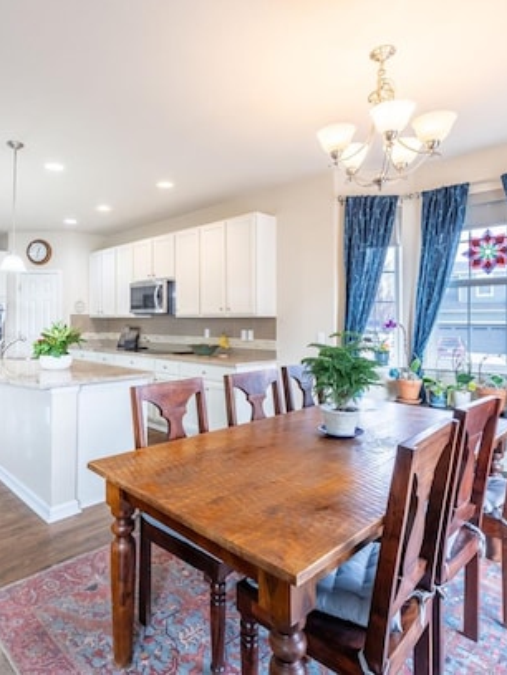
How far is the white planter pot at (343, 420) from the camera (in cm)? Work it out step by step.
Opposite edges: (322, 421), (359, 421)
Actual size ≈ 16.3 cm
Size in the image = 359 - 322 = 37 px
Focal length ≈ 430 px
Depth = focal length * actual size / size in the image = 430 * 16.3 / 37 = 189.4 cm
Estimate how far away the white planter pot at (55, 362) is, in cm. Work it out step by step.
Opposite edges: (38, 362), (73, 360)
Actual size ≈ 26.7 cm
Size in the image = sqrt((73 - 38)^2 + (362 - 360)^2) = 35 px
Depth = focal length * actual size / size in the image = 430 * 26.7 / 35 = 328.0 cm
